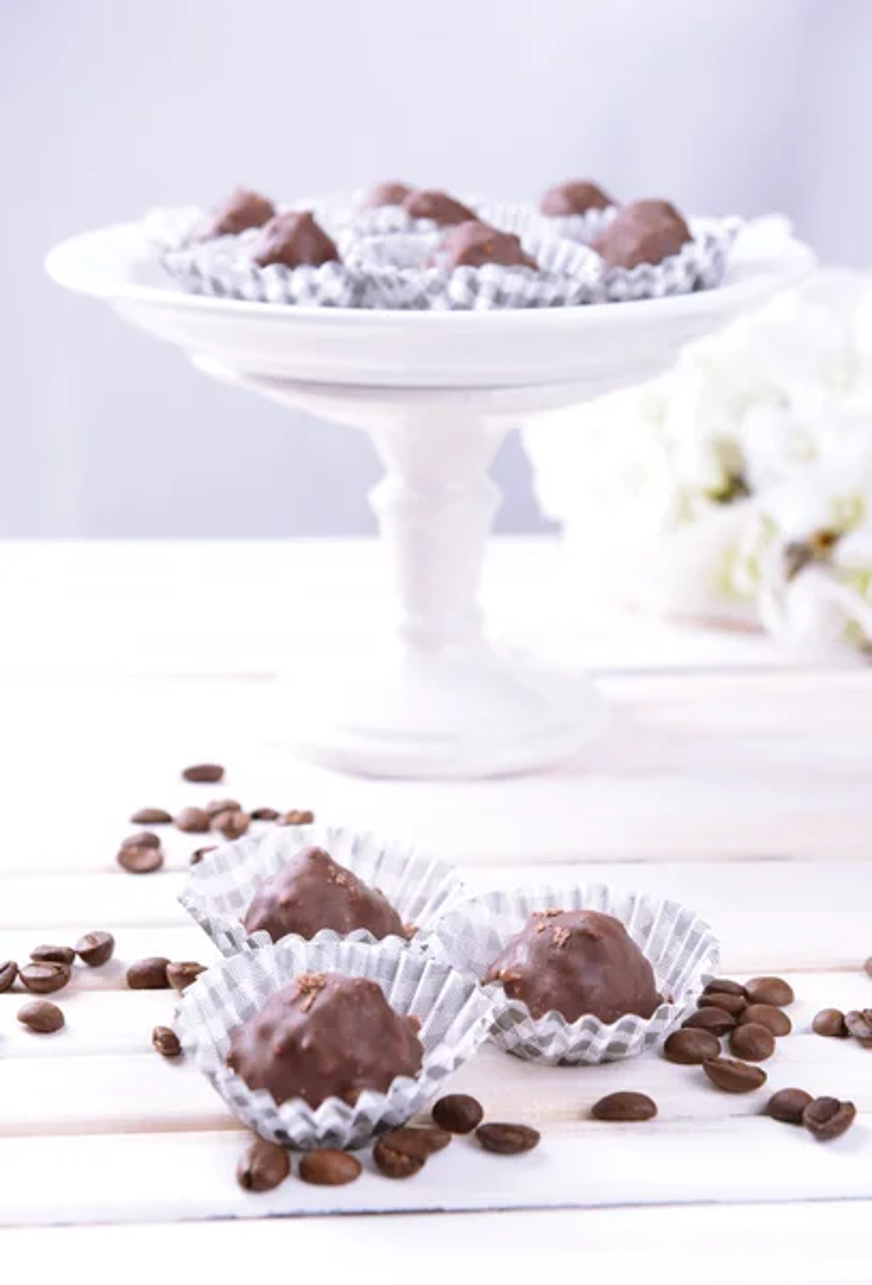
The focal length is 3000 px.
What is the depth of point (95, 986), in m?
0.552
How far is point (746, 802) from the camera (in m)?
0.652
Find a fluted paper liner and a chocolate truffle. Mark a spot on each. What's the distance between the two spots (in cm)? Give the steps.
Fluted paper liner: at (403, 992), depth ≈ 51.4 cm
Chocolate truffle: at (326, 1041), depth ≈ 48.4 cm
Offset across the image ≈ 1.3 cm
Depth offset = 51.4 - 48.4 = 3.0 cm
Total distance = √(offset across the image² + depth offset²) = √(1.3² + 3.0²) = 3.3 cm
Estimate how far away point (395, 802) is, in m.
0.652
